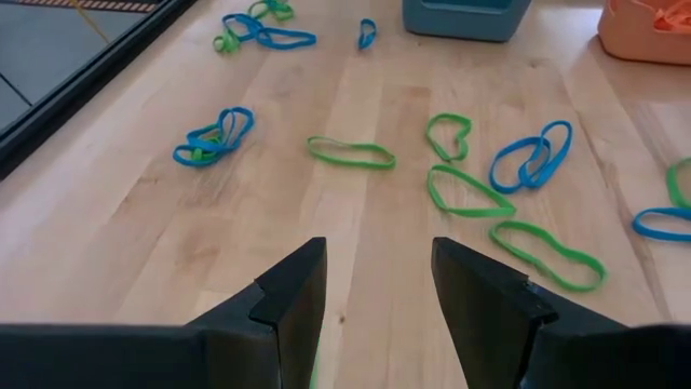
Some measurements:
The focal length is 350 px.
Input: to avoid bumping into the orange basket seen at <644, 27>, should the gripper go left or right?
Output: Left.
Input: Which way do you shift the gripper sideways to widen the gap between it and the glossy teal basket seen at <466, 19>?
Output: Left.
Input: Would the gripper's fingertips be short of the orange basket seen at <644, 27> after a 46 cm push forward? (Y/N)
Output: N.
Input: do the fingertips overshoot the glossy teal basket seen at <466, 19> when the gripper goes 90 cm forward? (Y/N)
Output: Y.
